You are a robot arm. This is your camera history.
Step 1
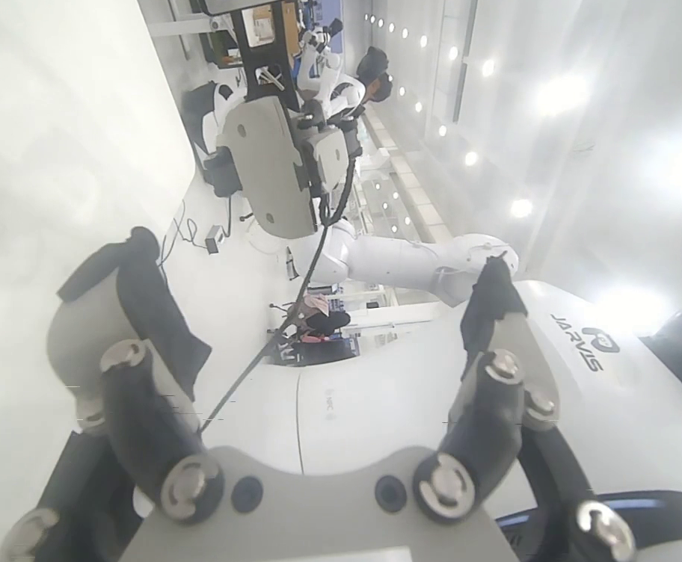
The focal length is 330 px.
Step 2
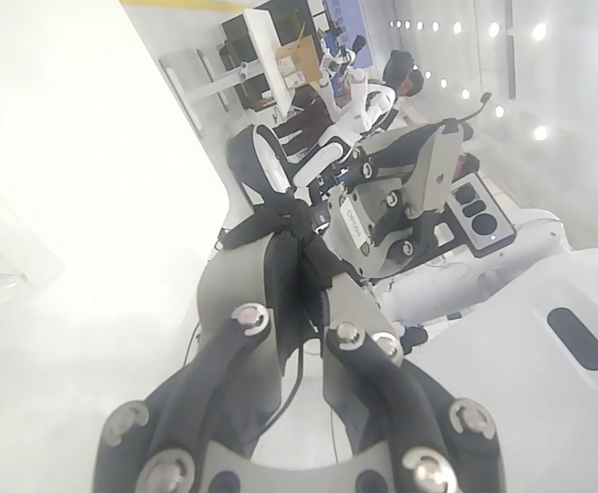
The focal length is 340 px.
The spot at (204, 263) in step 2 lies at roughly 65 cm from the camera.
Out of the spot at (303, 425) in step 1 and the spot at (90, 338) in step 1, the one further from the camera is the spot at (303, 425) in step 1.
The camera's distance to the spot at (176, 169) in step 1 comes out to 58 cm.
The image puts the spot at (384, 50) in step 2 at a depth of 649 cm.
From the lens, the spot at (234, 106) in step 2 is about 282 cm away.
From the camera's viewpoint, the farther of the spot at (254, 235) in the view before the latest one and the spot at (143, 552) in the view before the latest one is the spot at (254, 235) in the view before the latest one.
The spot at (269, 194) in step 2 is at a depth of 247 cm.
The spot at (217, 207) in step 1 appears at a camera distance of 237 cm.
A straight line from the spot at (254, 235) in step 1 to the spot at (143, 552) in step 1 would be 340 cm long.
